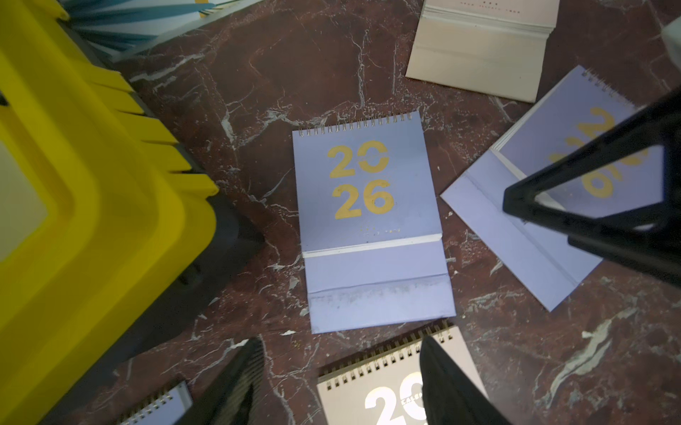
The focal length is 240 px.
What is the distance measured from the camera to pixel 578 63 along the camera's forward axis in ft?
0.931

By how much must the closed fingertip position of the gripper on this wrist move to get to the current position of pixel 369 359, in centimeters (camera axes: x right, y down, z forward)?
(3.0, 9.1, 14.8)

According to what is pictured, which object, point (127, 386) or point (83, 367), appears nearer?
point (83, 367)

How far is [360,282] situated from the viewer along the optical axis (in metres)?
0.259

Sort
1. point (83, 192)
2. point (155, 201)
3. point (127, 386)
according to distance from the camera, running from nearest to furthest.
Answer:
point (83, 192) → point (155, 201) → point (127, 386)

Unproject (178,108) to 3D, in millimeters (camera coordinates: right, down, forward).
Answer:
(-216, -130, 319)

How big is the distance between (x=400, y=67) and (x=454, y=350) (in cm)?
30.9

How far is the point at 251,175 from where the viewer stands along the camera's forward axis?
295 millimetres

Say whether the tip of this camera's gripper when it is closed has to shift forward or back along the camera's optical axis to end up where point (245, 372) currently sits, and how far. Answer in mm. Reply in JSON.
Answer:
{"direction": "back", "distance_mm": 18}

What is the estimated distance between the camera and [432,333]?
0.800 ft

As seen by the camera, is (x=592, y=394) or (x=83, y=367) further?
(x=592, y=394)

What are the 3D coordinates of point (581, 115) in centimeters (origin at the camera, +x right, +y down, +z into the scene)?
(26.2, -9.7, 25.8)

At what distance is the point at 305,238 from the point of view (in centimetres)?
26.0

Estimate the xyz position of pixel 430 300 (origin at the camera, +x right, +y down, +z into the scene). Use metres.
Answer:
(0.095, 0.087, 0.249)

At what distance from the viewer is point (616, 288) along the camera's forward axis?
0.241 metres

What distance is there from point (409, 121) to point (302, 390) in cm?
30.0

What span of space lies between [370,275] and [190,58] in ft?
1.201

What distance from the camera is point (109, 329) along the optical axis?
0.130 meters

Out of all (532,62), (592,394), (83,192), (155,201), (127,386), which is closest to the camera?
(83,192)

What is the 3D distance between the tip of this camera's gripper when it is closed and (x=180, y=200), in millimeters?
106

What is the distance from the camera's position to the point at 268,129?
30.3 centimetres

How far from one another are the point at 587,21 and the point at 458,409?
0.445m

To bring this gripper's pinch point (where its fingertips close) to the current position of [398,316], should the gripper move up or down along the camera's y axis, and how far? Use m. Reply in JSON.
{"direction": "down", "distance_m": 0.053}

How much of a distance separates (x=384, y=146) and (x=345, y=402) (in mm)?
252

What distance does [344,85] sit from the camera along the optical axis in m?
0.305

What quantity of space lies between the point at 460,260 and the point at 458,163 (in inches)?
4.07
